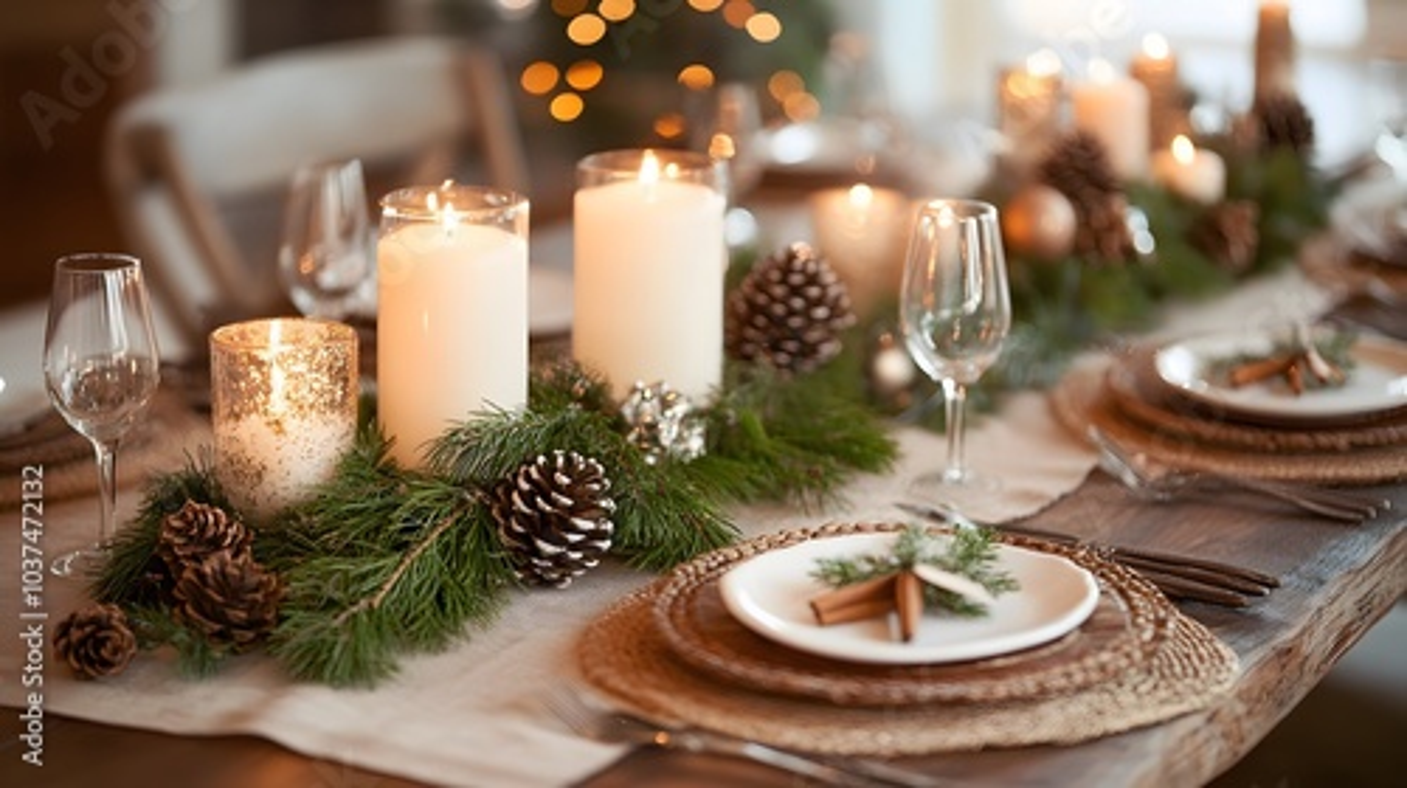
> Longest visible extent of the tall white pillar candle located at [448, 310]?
0.17 m
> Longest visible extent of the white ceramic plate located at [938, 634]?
0.20 m
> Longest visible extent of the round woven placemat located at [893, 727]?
0.34 m
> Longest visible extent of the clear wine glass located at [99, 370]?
0.18 m
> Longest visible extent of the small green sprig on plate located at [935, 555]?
0.11 m
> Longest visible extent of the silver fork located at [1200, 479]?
0.20 m
